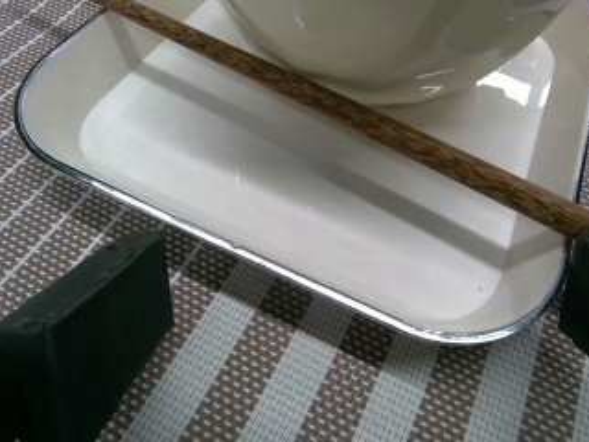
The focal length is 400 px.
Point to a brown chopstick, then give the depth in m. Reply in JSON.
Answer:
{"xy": [381, 129], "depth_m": 0.100}

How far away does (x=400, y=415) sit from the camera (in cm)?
9.0

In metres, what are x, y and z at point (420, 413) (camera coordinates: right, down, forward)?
(0.029, 0.044, 0.090)

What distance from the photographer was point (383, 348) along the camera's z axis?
0.318 ft

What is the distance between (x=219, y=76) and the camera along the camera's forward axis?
14.1 cm

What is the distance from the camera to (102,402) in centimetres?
6.8

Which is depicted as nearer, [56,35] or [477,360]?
[477,360]

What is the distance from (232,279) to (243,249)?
0.020 meters

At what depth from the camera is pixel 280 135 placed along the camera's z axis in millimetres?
128

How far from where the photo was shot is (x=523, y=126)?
0.128 m

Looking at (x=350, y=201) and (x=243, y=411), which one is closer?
(x=243, y=411)

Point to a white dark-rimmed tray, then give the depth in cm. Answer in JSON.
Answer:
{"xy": [243, 249], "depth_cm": 9.0}

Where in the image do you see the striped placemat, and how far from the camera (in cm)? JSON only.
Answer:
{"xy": [243, 378], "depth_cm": 9.5}

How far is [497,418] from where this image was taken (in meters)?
0.088

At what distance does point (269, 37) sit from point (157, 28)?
3.3cm

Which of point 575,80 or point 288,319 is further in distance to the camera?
point 575,80

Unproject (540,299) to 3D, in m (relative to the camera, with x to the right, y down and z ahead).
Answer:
(0.050, 0.016, 0.078)

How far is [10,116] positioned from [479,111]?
0.507 feet

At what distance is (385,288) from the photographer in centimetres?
10.3

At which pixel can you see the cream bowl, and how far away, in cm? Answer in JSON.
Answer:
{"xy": [381, 35], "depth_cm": 8.4}
